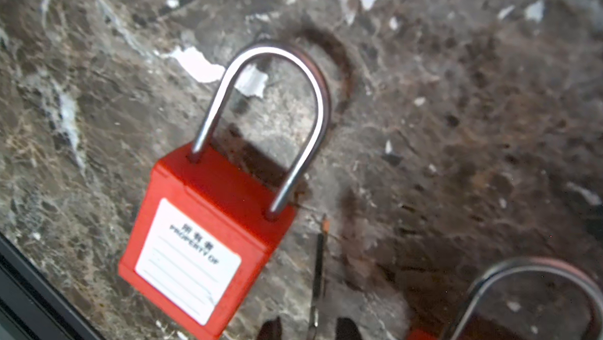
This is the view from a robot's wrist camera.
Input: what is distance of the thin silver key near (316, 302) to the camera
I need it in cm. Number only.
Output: 11.1
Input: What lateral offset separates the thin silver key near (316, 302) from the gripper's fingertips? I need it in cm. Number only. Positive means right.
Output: 0.5
